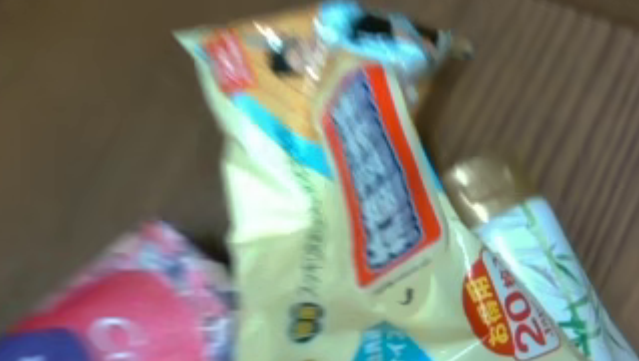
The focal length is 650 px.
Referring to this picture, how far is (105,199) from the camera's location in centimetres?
34.8

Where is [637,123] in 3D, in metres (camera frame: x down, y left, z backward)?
(-0.026, -0.149, -0.326)

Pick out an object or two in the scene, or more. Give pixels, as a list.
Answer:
- yellow packet (357, 251)

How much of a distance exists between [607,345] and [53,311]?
0.230 meters

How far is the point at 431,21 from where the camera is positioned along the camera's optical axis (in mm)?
359

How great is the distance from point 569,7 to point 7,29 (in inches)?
12.84

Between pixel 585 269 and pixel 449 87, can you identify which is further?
pixel 449 87

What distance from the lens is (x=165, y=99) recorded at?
0.365 m

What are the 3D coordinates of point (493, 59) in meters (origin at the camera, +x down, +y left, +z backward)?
(-0.061, -0.087, -0.347)

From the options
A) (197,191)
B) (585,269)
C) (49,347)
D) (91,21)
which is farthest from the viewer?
(91,21)

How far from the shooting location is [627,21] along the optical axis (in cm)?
34.3

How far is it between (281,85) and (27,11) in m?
0.213

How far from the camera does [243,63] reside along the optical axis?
287 mm

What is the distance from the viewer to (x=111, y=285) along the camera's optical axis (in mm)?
272

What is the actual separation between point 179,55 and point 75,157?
0.274 feet

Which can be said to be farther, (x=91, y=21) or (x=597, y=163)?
(x=91, y=21)

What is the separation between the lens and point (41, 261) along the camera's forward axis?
1.115 feet

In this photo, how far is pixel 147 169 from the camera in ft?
1.153
